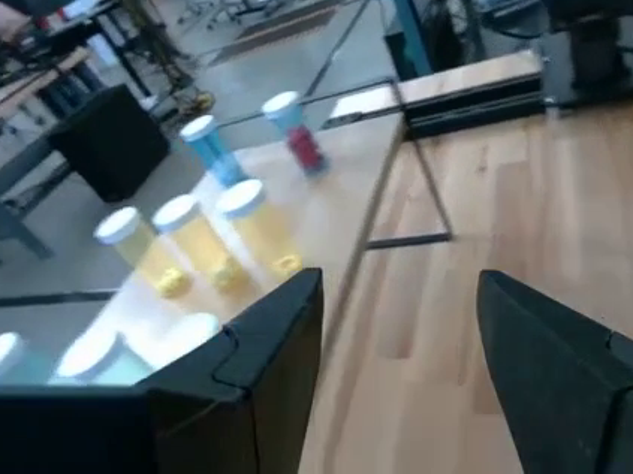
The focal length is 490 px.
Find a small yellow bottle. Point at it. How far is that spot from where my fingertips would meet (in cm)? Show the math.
Where the fingertips would meet: at (410, 293), depth ≈ 11.0 cm
Small yellow bottle: at (124, 232), depth ≈ 29.9 cm
Ahead = object depth - fingertip depth = 29.9 - 11.0 = 18.9 cm
Right of the fingertips ≈ -15.9 cm
Down from the fingertips ≈ -0.4 cm
Total distance = √(ahead² + right² + down²) = √(18.9² + (-15.9)² + (-0.4)²) = 24.7 cm
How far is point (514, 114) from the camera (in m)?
0.592
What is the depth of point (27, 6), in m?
3.486
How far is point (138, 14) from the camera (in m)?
4.043
